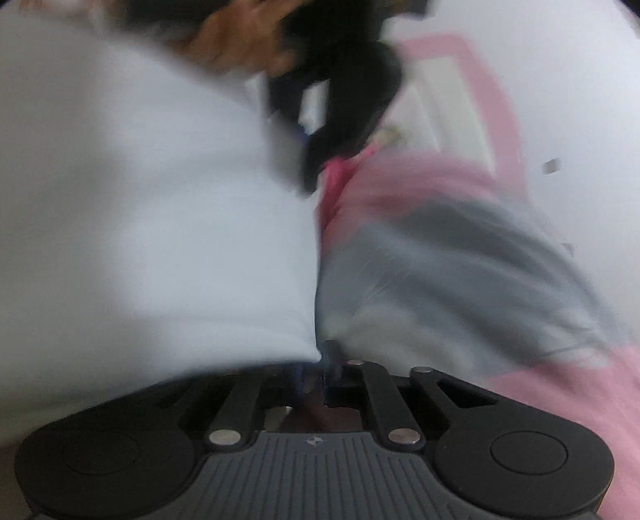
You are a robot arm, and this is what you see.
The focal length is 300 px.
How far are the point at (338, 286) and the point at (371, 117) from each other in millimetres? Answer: 108
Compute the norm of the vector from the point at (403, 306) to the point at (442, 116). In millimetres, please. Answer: 1068
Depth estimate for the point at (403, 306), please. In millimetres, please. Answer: 163
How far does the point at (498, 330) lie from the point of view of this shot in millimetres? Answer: 127
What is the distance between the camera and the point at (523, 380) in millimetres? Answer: 105
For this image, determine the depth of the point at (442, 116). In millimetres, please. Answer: 980
